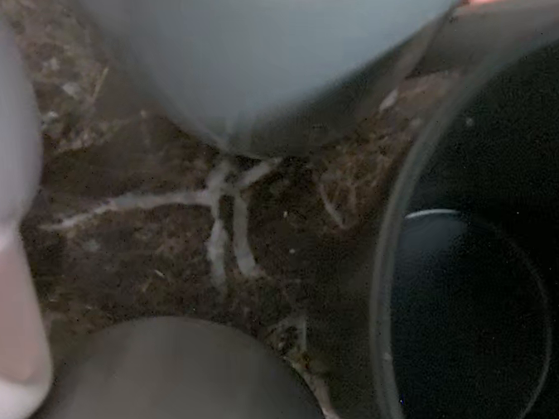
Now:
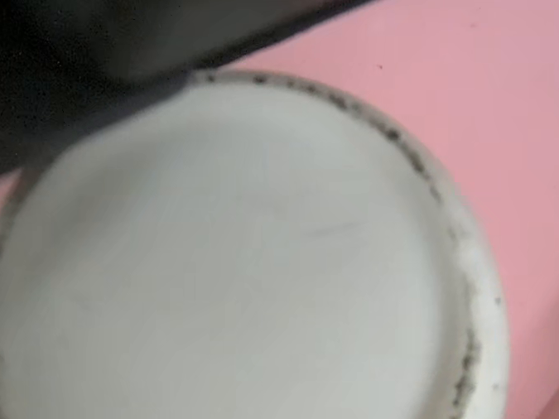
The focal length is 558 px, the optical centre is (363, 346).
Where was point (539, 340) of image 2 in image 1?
out of view
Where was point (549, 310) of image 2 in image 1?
out of view
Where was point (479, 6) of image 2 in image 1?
out of view
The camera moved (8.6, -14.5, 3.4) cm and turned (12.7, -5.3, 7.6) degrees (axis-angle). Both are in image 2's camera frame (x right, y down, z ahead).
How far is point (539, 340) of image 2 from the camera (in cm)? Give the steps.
In image 1: out of view, so can't triangulate
Depth by eye ≈ 17.7 cm
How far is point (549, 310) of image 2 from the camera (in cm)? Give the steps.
In image 1: out of view, so can't triangulate
Depth by eye ≈ 17.9 cm
